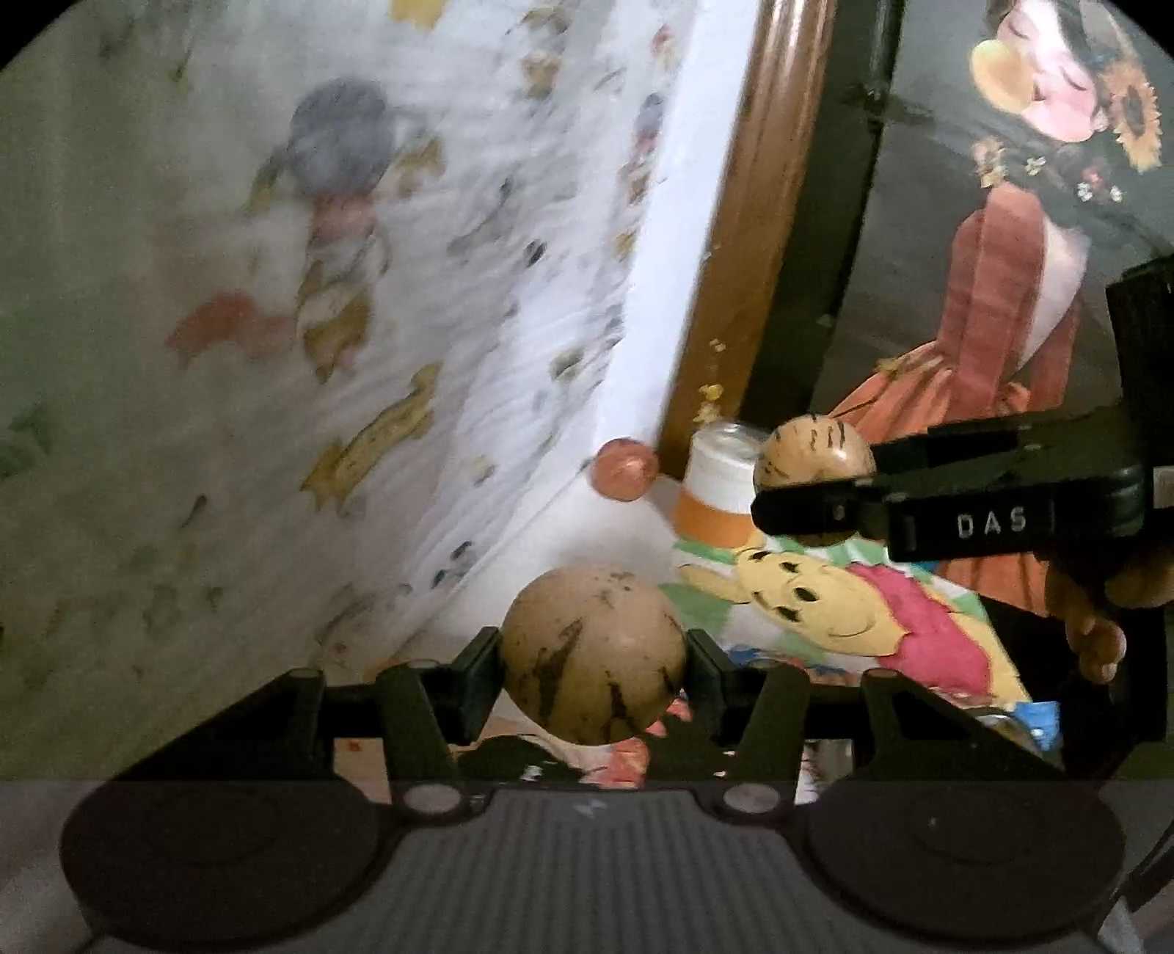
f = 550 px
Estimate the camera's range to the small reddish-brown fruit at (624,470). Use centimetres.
Roughly 52.7 cm from the viewpoint.
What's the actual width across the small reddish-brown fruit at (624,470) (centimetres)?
6.1 cm or so.
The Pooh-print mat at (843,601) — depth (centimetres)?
Its depth is about 46.4 cm.
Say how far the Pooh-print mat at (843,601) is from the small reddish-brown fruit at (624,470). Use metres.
0.244 m or so.
